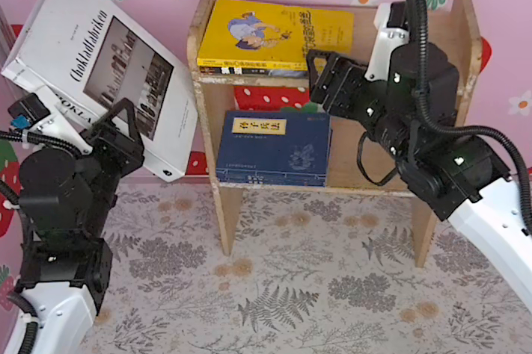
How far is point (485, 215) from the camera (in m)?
0.54
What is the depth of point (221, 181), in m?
0.94
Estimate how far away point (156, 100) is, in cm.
77.2
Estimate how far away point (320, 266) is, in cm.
109.6
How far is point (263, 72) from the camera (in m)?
0.76
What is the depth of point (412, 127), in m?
0.55
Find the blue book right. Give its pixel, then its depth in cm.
(255, 148), 93.1 cm
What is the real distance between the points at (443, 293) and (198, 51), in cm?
63.1
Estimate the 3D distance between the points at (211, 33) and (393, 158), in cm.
36.2
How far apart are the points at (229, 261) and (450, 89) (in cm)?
66.9
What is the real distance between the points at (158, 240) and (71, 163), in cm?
58.9
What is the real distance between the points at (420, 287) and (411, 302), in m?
0.04
